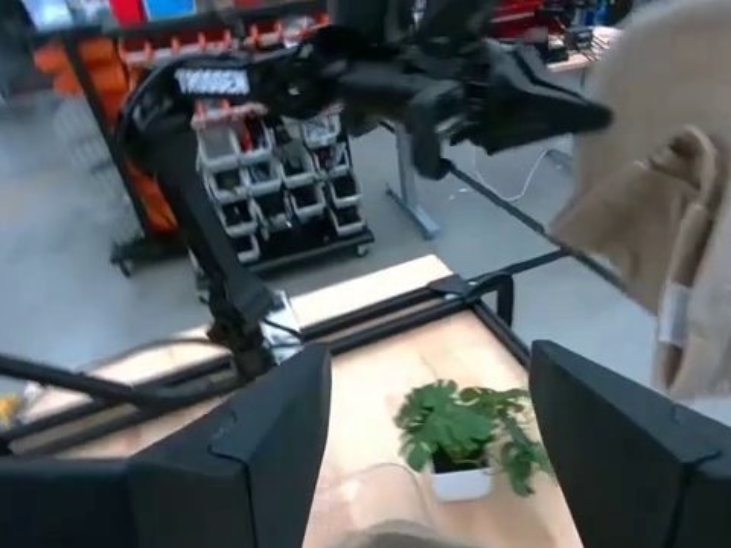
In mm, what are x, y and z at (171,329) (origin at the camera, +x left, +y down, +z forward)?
(867, 250, 2211)

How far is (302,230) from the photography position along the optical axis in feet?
8.203

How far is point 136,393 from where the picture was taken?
0.690 m

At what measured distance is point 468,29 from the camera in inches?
13.33

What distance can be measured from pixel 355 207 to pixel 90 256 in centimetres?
163.3

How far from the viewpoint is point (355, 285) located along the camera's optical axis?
922mm

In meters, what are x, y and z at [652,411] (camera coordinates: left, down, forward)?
(-0.042, 0.020, 0.069)

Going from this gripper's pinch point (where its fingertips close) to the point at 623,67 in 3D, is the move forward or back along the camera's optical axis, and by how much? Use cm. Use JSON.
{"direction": "forward", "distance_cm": 18.5}

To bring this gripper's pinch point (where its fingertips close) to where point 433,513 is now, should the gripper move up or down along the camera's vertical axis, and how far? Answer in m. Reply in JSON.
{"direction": "down", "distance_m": 0.251}

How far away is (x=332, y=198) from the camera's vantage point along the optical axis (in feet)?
7.925

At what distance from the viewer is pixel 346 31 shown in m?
0.381

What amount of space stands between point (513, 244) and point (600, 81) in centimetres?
228.0

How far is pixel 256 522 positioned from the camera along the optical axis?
0.062m

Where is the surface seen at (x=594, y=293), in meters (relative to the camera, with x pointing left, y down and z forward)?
(-1.002, 0.084, 2.100)

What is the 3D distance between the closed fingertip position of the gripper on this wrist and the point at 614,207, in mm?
266

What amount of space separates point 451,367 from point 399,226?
6.922ft

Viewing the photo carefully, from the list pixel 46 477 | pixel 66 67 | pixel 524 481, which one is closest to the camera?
pixel 46 477

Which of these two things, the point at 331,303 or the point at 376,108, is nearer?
the point at 376,108

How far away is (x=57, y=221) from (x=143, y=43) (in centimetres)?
202.2

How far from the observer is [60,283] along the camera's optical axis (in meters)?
2.677

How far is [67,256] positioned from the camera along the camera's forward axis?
9.627ft

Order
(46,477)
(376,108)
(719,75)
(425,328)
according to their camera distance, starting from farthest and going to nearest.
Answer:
(425,328) > (376,108) > (719,75) > (46,477)

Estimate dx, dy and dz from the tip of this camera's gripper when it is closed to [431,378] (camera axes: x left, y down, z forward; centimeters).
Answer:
(-8.3, 13.3, 60.2)

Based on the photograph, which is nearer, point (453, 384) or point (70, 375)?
point (453, 384)

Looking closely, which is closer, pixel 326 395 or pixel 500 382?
pixel 326 395

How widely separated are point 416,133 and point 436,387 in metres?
0.317

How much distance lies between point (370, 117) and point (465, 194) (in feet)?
8.976
